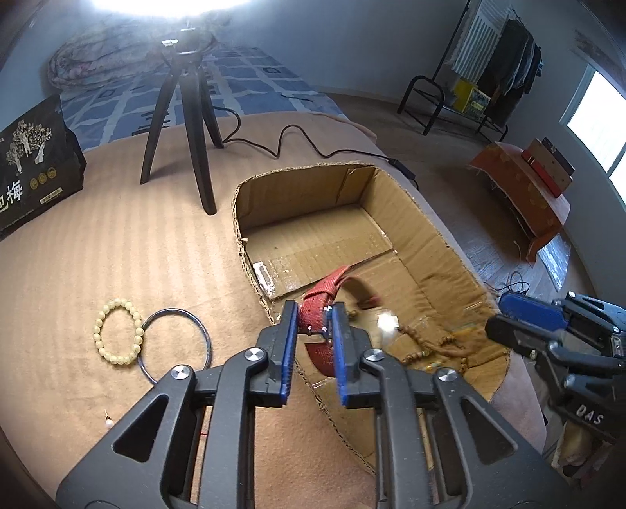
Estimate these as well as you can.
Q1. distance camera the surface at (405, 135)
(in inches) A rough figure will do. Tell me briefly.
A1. It's roughly 52in from the lens.

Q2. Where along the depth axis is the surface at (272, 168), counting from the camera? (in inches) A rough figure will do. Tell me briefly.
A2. I'd estimate 12in.

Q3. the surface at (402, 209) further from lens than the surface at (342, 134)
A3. No

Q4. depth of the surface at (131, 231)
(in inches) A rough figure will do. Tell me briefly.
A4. Somewhere near 8in.

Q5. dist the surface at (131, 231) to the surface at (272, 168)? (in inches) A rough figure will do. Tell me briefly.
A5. Best guess: 8in.

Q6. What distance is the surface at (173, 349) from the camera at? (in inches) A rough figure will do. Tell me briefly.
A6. 6in from the camera.

